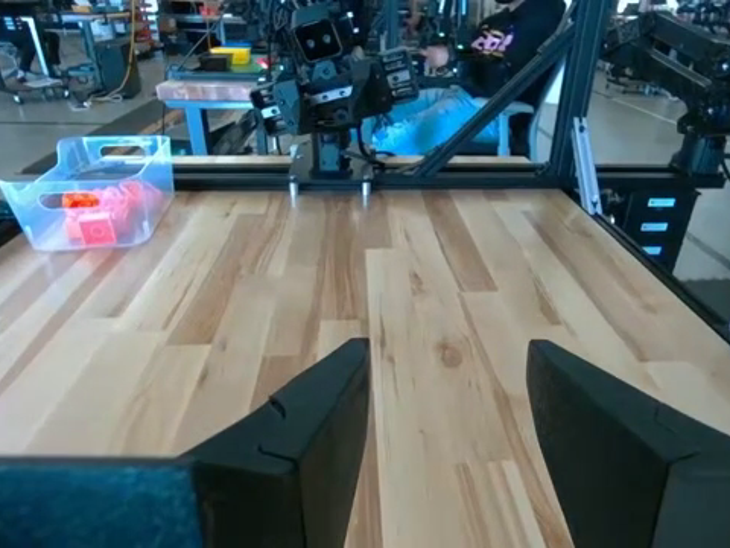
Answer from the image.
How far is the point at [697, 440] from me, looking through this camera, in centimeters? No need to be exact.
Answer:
6 cm
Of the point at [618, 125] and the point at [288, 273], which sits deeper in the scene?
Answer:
The point at [618, 125]
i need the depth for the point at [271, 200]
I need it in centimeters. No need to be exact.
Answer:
72 cm
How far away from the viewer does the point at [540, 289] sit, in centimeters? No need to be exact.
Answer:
49 cm
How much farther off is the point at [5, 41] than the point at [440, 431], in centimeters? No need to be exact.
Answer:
426 cm
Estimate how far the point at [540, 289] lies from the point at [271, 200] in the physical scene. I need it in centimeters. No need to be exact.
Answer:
40 cm
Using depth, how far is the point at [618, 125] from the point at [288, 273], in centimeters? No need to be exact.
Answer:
356 cm
